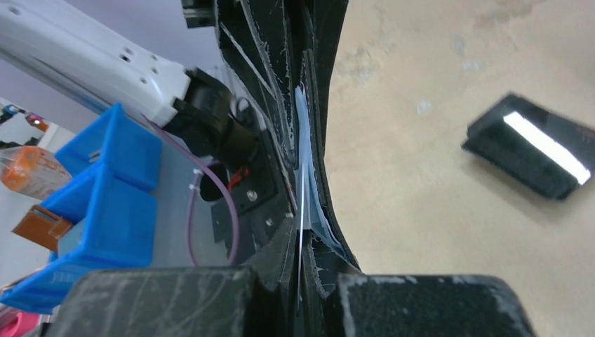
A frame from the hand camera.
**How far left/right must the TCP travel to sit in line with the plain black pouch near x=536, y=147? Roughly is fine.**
Right 20 cm.

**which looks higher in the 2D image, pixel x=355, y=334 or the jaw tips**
The jaw tips.

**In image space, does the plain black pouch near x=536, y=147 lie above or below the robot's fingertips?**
Above.

